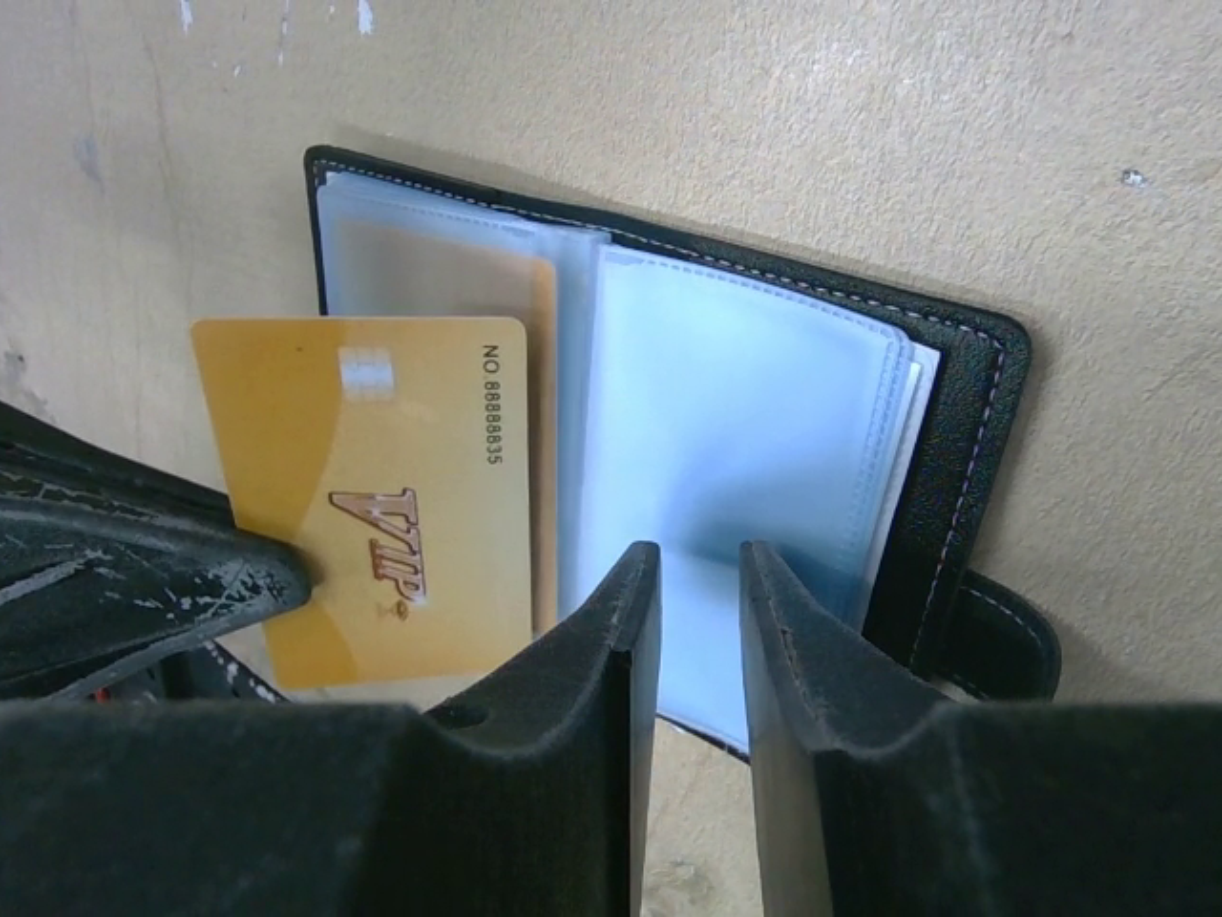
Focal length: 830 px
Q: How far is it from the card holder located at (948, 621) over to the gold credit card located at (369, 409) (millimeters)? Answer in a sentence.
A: The distance from the card holder located at (948, 621) to the gold credit card located at (369, 409) is 107 mm.
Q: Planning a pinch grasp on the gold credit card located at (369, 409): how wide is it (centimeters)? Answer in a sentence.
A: The physical width of the gold credit card located at (369, 409) comes out to 5.3 cm.
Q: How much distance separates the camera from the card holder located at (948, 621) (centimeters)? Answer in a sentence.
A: The camera sees the card holder located at (948, 621) at a depth of 13.3 cm.
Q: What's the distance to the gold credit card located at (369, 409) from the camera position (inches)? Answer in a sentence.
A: The camera sees the gold credit card located at (369, 409) at a depth of 5.9 in.
